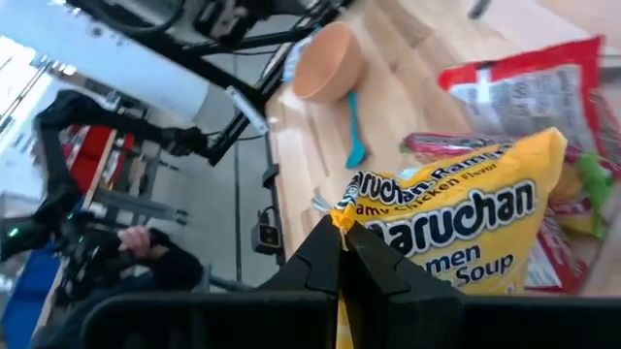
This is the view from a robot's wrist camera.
The camera is separated from the yellow ramen packet at pixel <456, 233> by 0.4 ft.
Looking through the camera, the point at <232, 43> is about 1.1 ft away.
The camera is separated from the point at <392, 145> by 1.5 ft.
When the point at <198, 88> and the point at <537, 31> are compared by camera distance, the farther is the point at <198, 88>.
Measured from the camera, the point at <23, 122> is 11.2 ft away.
The estimated depth of the point at <139, 71> from the camera is 11.9 ft.
In this image, the depth of the point at <27, 20> is roughly 10.0 ft.
